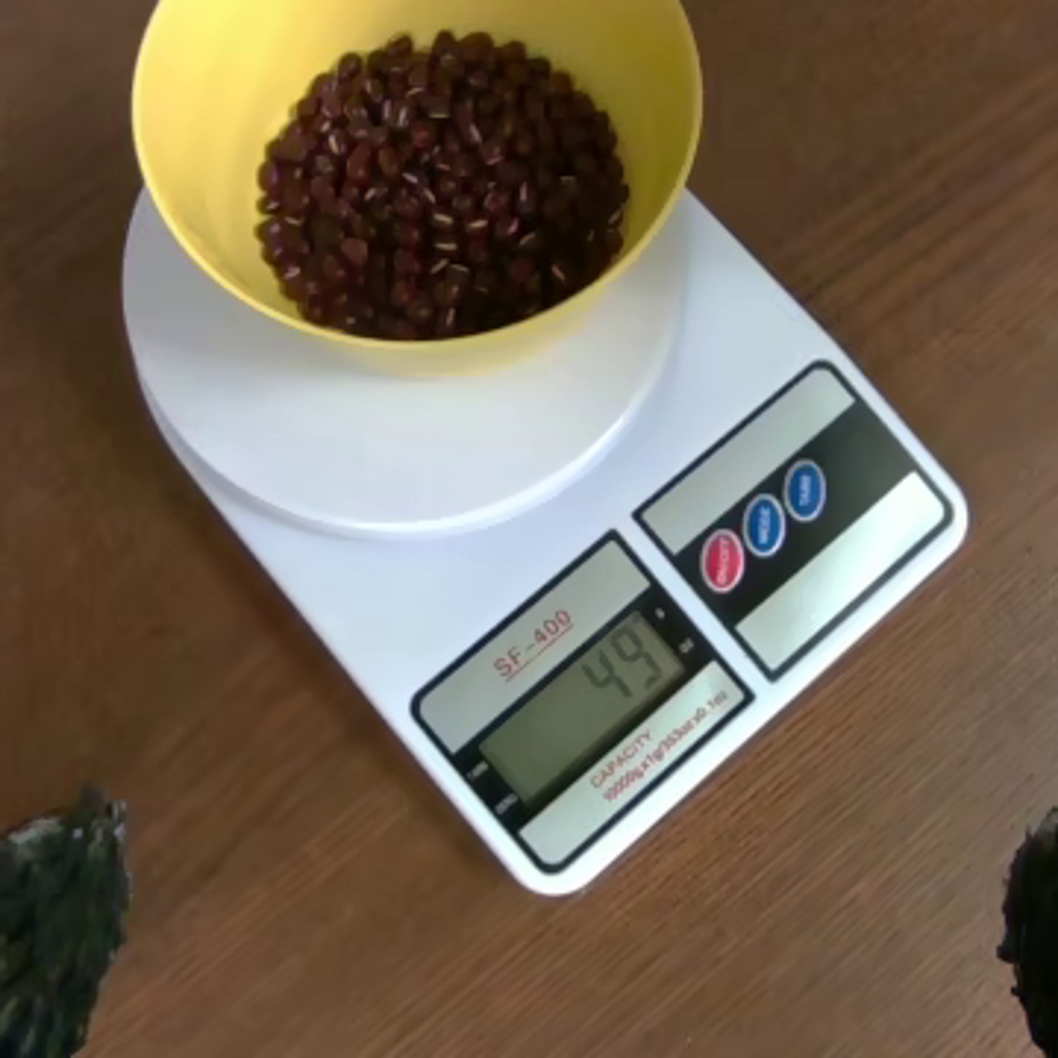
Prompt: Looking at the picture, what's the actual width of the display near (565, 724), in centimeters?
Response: Side to side, the width of the display near (565, 724) is about 2.0 centimeters.

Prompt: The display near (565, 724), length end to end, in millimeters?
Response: End to end, the display near (565, 724) spans about 51 millimeters.

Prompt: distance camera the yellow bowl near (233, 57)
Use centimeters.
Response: Looking through the camera, the yellow bowl near (233, 57) is about 21.9 centimeters away.

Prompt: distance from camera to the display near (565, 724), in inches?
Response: The camera is separated from the display near (565, 724) by 9.3 inches.

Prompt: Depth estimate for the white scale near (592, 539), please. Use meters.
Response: The range from the camera to the white scale near (592, 539) is 0.242 meters.

